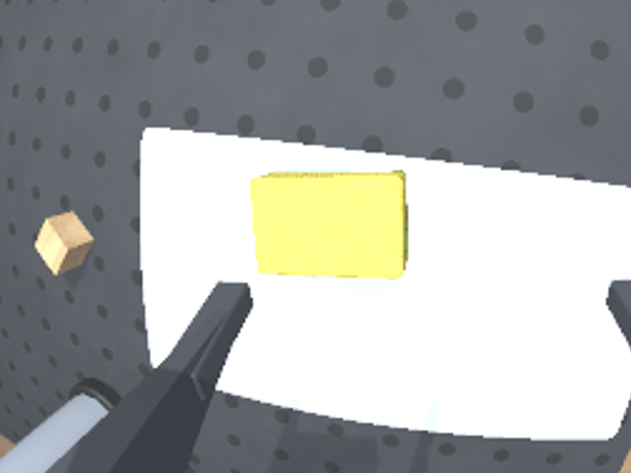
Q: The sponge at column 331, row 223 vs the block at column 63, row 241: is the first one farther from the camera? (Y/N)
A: N
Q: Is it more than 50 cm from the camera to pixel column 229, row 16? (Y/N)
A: N
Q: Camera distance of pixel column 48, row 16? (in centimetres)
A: Its depth is about 36.9 cm.
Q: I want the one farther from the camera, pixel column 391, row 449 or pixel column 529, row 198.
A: It would be pixel column 391, row 449.
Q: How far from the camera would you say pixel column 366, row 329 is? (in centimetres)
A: About 34.2 cm from the camera.
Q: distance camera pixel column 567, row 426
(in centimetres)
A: 31.8 cm or so.
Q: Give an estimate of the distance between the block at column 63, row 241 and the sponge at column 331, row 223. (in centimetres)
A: Around 25.6 cm.
